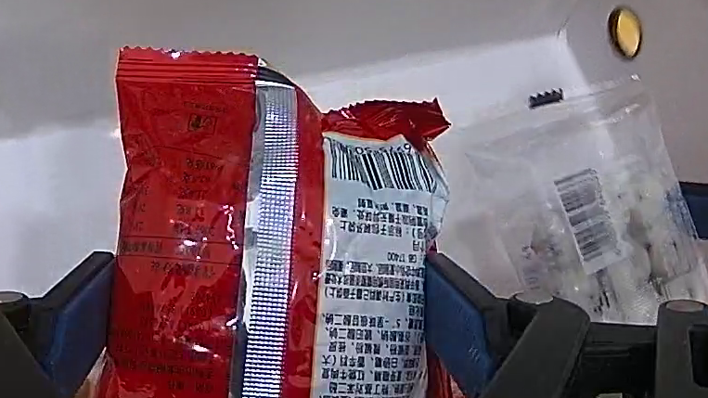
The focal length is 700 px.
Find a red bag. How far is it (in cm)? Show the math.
Position in the image: (274, 238)
Endpoints: (118, 248), (422, 270)
Size in the image = √((422 − 118)² + (270 − 248)²) = 305 px
Real size ≈ 6.2 cm
Depth = focal length × real size / size in the image = 700 × 6.2 / 305 = 14.2 cm
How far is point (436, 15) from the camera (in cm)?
28.8
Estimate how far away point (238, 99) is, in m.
0.149
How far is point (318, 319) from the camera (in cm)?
12.9
